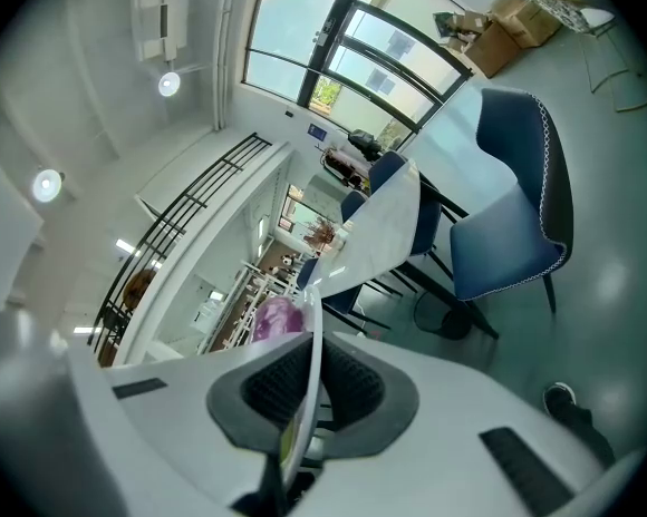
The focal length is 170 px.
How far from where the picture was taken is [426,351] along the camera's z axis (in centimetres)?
90.4

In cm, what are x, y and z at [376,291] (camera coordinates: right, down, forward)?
(57.2, 35.7, 176.9)

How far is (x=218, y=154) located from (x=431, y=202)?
15.726 feet

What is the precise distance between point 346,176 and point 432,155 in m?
1.955

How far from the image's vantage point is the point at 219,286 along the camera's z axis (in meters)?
4.734

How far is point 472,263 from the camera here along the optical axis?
0.499 m

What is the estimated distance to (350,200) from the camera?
136.5cm

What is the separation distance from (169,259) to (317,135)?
13.358 feet

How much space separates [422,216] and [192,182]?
433.1 cm

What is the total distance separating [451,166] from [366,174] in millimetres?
2174

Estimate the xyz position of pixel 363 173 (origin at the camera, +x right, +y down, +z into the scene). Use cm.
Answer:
(89.2, -190.9, 348.3)

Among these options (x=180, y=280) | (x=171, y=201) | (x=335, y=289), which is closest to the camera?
(x=335, y=289)

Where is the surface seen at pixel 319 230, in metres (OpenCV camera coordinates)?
(-0.023, -0.171, 1.000)

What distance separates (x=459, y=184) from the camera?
52.00 inches

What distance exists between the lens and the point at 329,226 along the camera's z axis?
101.1 centimetres

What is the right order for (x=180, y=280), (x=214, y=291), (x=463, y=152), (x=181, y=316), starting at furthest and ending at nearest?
1. (x=214, y=291)
2. (x=181, y=316)
3. (x=180, y=280)
4. (x=463, y=152)

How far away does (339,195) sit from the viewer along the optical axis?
15.138ft

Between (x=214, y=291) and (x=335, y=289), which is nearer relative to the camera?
(x=335, y=289)

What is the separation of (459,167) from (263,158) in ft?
12.706

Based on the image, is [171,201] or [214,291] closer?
[171,201]

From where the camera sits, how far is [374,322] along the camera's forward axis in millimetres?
1342

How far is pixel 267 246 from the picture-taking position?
6.318 metres
